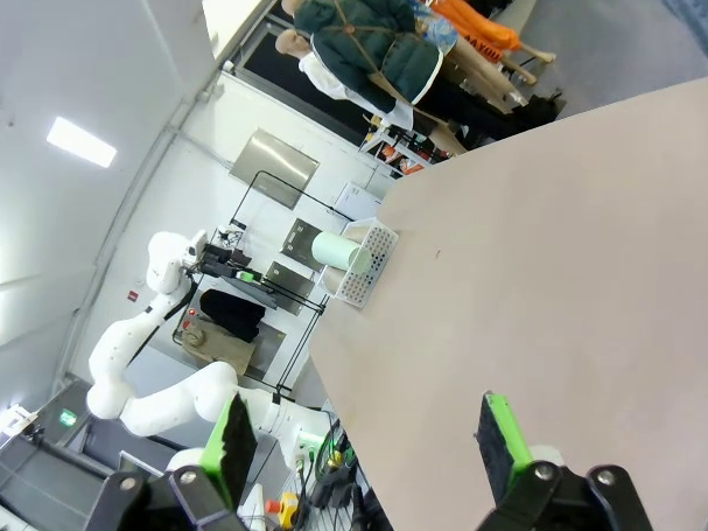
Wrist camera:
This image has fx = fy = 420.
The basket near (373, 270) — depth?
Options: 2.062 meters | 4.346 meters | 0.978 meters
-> 0.978 meters
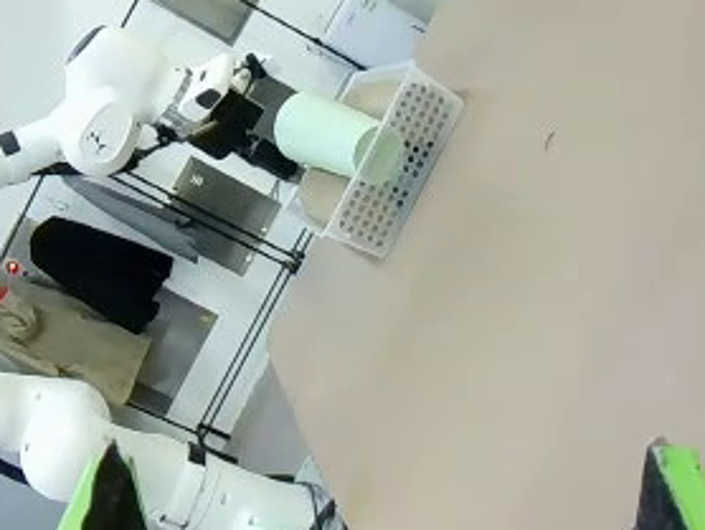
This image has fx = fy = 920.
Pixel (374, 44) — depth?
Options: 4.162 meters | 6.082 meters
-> 4.162 meters
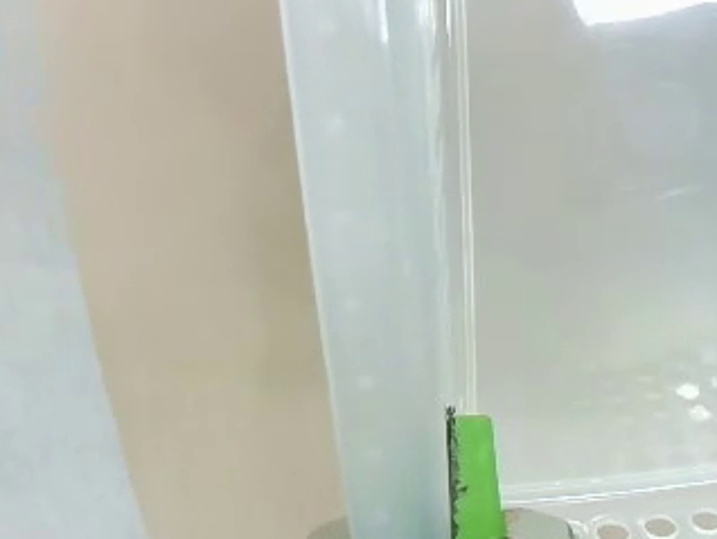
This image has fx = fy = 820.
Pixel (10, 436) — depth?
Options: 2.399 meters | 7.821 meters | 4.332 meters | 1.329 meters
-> 1.329 meters
